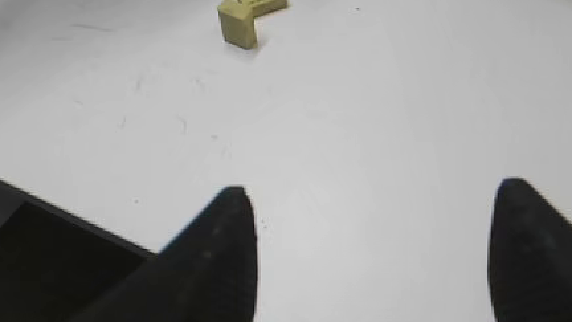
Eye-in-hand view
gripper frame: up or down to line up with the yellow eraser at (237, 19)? down
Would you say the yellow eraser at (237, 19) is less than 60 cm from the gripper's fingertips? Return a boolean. true
